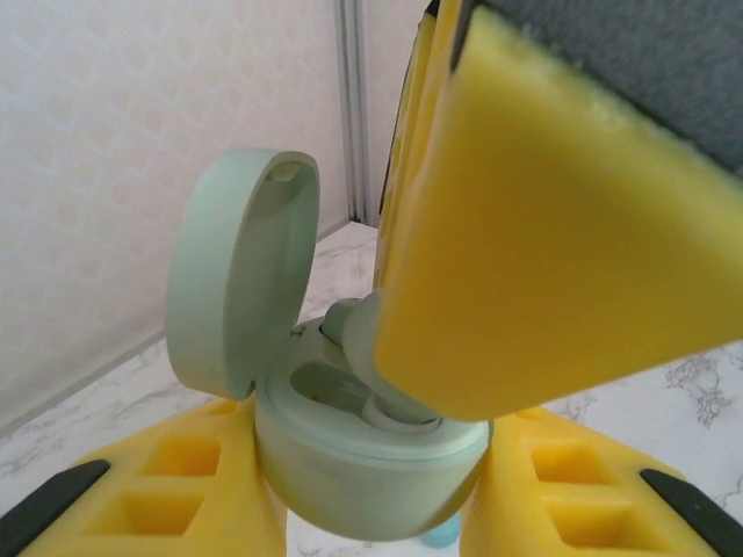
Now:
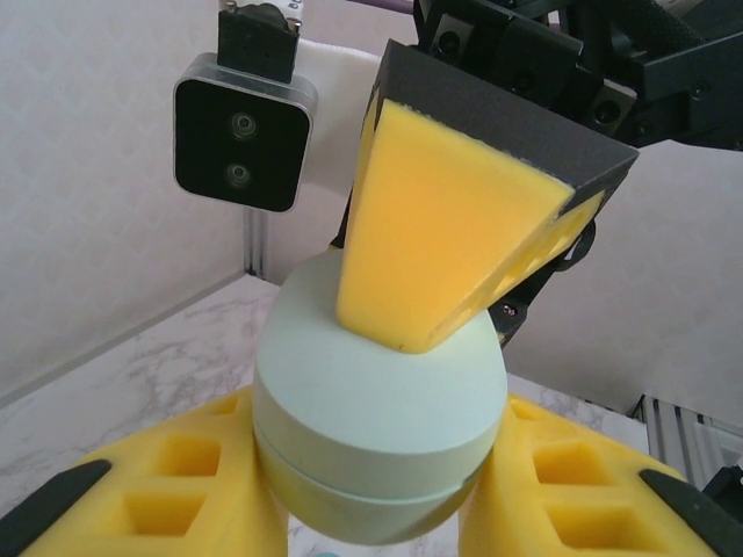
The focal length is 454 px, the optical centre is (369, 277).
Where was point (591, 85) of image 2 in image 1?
out of view
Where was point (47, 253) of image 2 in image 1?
[175, 206]
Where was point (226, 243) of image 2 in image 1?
[330, 191]
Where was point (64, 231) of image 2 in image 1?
[187, 185]
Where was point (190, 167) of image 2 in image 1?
moved
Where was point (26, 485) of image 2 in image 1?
[179, 406]
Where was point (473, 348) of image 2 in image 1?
moved
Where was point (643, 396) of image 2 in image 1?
out of view
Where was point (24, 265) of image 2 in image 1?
[158, 218]
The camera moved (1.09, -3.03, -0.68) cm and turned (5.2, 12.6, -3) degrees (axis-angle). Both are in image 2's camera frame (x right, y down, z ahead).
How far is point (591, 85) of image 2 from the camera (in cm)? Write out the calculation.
In image 1: out of view, so can't triangulate
Estimated depth ≈ 11.9 cm
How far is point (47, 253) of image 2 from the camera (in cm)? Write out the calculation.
In image 1: (175, 206)
Lens distortion: small
Corrected for the turn = (175, 206) rotated by (-5.2, -12.6, 3) degrees = (49, 227)
Disparity in y = 227 − 253 = -26 px
Pixels from centre = 227 − 277 = -50 px
Depth = (focal length × move down − pixels from centre × move ahead) ÷ disparity = (454 × (-3.03) − (-50) × (-0.68)) ÷ (-26) = (-1375.62 − 34) ÷ (-26) = -1409.62 ÷ (-26) = 54.2 cm
